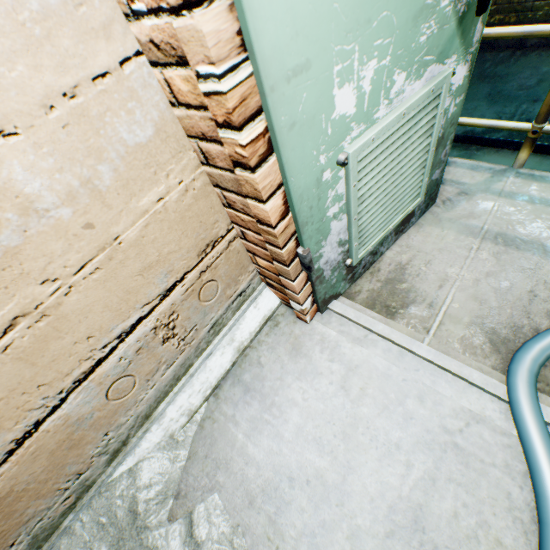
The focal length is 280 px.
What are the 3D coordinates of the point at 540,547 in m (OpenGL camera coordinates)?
(0.83, -0.85, -0.86)

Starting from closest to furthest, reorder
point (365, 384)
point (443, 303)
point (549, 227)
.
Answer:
point (365, 384) → point (443, 303) → point (549, 227)

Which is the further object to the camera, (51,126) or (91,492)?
(91,492)

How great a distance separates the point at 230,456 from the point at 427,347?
1.04 m

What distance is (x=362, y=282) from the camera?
1612 mm

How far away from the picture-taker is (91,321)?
0.89 meters

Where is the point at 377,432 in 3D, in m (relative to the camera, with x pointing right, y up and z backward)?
(0.44, -0.68, -1.18)

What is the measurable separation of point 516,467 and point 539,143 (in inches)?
140

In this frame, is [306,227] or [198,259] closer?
[306,227]

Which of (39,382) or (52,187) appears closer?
(52,187)

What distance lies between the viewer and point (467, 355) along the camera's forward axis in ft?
4.15

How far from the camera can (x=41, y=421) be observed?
890 millimetres

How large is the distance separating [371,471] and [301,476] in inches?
11.4

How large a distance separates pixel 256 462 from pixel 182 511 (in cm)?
37

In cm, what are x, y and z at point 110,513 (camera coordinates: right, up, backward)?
(-70, -102, -117)

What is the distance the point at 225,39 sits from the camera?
21.5 inches

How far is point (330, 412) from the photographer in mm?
1265

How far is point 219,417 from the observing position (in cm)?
138

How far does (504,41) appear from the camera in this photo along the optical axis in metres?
3.56

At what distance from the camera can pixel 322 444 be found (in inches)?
47.4

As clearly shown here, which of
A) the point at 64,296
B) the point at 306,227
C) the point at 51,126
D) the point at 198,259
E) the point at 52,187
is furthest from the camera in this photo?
the point at 198,259

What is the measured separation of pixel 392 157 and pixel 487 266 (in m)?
0.87

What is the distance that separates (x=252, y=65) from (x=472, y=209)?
1683 millimetres
